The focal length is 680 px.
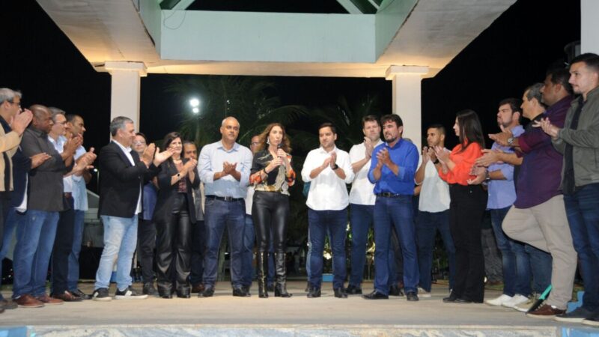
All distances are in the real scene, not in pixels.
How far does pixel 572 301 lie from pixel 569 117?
149cm

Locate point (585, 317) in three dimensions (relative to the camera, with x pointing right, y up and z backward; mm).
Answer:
(1837, -958, -4391)

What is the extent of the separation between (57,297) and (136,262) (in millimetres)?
3569

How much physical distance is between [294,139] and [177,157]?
32.2 feet

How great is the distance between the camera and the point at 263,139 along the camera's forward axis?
6820 millimetres

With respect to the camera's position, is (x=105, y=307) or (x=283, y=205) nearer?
(x=105, y=307)

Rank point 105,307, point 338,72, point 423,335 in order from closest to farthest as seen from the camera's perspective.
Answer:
point 423,335, point 105,307, point 338,72

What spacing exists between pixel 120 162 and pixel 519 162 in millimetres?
3543

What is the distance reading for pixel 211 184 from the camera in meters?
6.75

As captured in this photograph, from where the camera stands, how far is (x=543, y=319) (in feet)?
15.1

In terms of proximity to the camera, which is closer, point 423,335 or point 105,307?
point 423,335

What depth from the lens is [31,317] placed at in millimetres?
4621

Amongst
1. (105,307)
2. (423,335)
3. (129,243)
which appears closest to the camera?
(423,335)

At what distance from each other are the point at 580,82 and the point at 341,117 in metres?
12.7

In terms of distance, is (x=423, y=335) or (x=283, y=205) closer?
(x=423, y=335)

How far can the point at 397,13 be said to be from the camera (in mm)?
7934

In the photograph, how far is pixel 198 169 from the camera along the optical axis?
684cm

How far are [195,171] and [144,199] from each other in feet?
2.11

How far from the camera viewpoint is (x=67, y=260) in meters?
6.32

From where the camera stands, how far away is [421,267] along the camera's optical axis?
711 cm

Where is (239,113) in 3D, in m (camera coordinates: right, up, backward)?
(-1.39, 1.27, -15.79)

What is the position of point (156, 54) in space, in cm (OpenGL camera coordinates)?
(-187, 150, -898)

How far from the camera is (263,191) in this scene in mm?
6641
